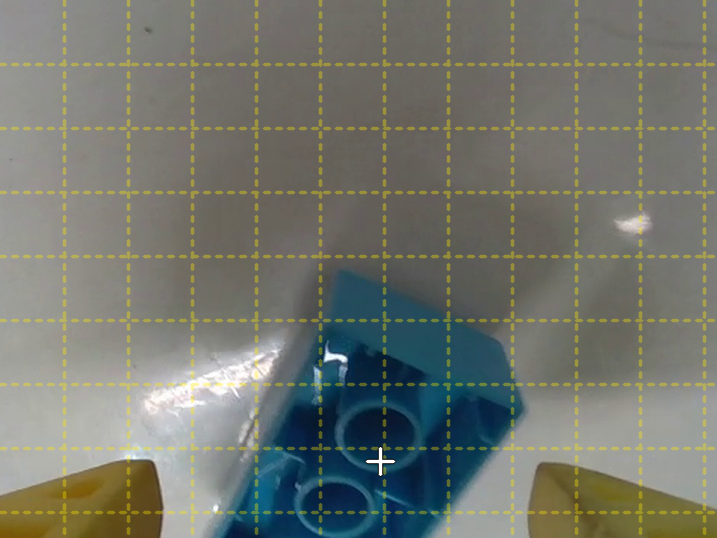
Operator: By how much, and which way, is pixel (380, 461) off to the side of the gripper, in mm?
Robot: Close to 5 millimeters right.
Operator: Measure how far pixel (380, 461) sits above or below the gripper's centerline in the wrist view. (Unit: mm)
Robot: 7 millimeters up in the wrist view.
